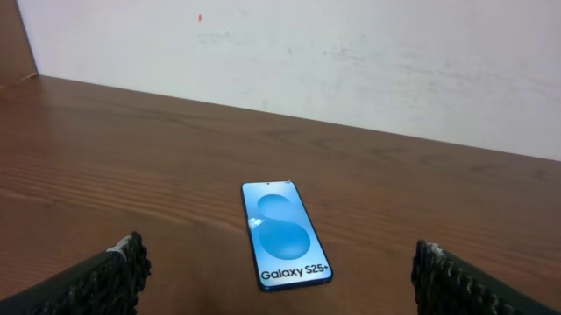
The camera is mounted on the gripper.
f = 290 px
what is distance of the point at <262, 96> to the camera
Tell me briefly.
The point at <262, 96> has a depth from the camera of 0.604m.

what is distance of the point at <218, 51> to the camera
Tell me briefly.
The point at <218, 51> has a depth from the camera of 0.562m.

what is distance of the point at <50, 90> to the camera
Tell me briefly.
The point at <50, 90> has a depth from the camera of 0.554m.

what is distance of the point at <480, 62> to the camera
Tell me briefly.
The point at <480, 62> has a depth from the camera of 0.544m.

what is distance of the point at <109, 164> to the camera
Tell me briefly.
The point at <109, 164> has a depth from the camera of 0.386m.

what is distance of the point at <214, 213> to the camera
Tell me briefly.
The point at <214, 213> has a depth from the camera of 0.340m.

